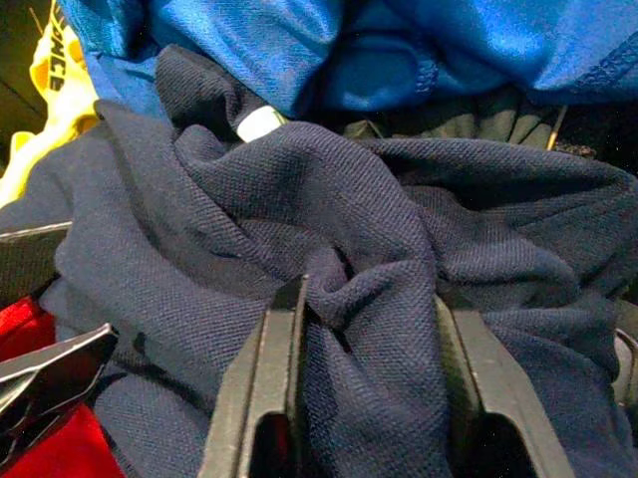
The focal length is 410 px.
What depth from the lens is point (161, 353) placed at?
0.110 meters

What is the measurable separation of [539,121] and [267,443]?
0.422 feet

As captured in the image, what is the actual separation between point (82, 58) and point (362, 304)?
23.4 centimetres

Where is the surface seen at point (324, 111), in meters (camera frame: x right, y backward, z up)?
(0.003, -0.150, 0.045)

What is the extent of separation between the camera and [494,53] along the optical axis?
11.7 cm

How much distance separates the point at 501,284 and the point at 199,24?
4.90 inches

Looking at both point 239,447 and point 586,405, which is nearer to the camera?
point 239,447

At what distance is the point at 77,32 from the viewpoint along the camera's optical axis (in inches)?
6.89

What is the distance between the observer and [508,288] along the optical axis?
0.106 meters

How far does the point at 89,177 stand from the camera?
0.139m

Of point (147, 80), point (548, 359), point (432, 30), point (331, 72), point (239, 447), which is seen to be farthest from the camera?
point (147, 80)

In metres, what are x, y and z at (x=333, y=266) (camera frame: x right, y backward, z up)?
(0.004, -0.103, -0.008)

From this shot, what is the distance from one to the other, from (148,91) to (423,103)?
0.380 ft

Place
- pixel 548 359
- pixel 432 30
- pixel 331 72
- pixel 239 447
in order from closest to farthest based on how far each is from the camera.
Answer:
pixel 239 447, pixel 548 359, pixel 432 30, pixel 331 72

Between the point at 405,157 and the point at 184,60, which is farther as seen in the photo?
the point at 184,60

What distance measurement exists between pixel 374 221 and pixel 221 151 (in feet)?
0.185

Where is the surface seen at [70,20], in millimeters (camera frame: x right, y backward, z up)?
(-103, -170, 89)

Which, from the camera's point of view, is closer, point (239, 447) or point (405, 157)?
point (239, 447)

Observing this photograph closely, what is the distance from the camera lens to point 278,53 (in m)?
0.131

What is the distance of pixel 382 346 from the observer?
8.2cm

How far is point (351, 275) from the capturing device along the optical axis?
106 mm

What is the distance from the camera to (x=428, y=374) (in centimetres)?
7.6

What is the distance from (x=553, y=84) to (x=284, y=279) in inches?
3.75
